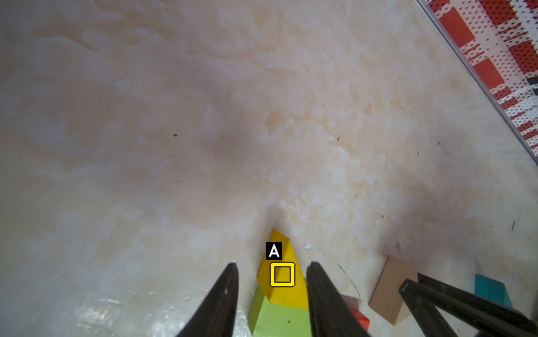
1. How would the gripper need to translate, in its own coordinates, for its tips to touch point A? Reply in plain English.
0.8 centimeters to the right, 3.4 centimeters down and 2.4 centimeters forward to reach point A.
